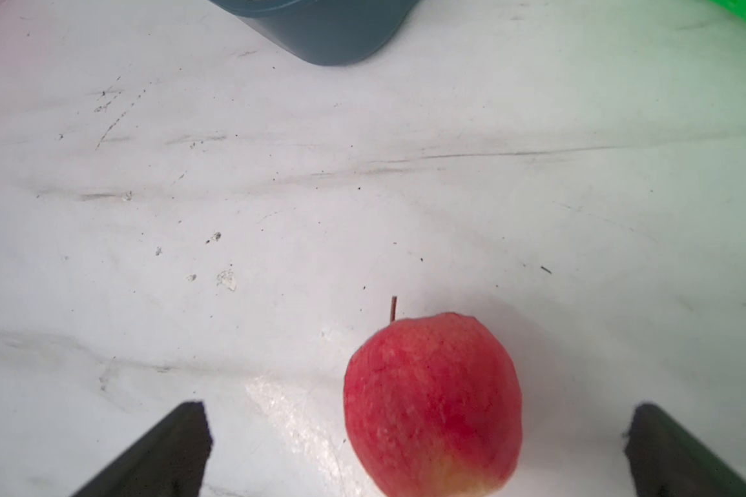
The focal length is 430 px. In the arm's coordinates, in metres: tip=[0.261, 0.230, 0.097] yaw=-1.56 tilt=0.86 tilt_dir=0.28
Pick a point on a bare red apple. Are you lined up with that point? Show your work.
Bare red apple: at (433, 392)
Where the gripper would land, going straight down: (452, 421)
Offset right in the picture ~ -0.006 m
Offset up in the picture ~ 0.007 m
Picture right, in the arm's axes = (cos(yaw), sin(yaw)) = (cos(-1.56), sin(-1.56)) = (0.011, -1.000)
Picture up, in the arm's axes = (-sin(yaw), cos(yaw)) = (1.000, 0.011)
Move = offset right * picture right + offset up * picture up = -0.006 * (0.011, -1.000) + 0.007 * (1.000, 0.011) = (0.007, 0.006) m
Goal = tip + move = (0.261, 0.230) + (0.007, 0.006) = (0.268, 0.236) m
Length of the move = sqrt(0.007**2 + 0.006**2) = 0.009 m
Lined up (within 0.02 m)? 0.009 < 0.02, so yes
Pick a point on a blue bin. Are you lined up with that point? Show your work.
Blue bin: at (329, 21)
Where the gripper would land, going straight down: (452, 421)
Offset right in the picture ~ -0.053 m
Offset up in the picture ~ 0.147 m
Picture right, in the arm's axes = (cos(yaw), sin(yaw)) = (cos(-1.56), sin(-1.56)) = (0.011, -1.000)
Picture up, in the arm's axes = (-sin(yaw), cos(yaw)) = (1.000, 0.011)
Move = offset right * picture right + offset up * picture up = -0.053 * (0.011, -1.000) + 0.147 * (1.000, 0.011) = (0.146, 0.055) m
Goal = tip + move = (0.261, 0.230) + (0.146, 0.055) = (0.407, 0.285) m
Length of the move = sqrt(0.146**2 + 0.055**2) = 0.156 m
Lined up (within 0.02 m)? 0.156 >= 0.02, so no
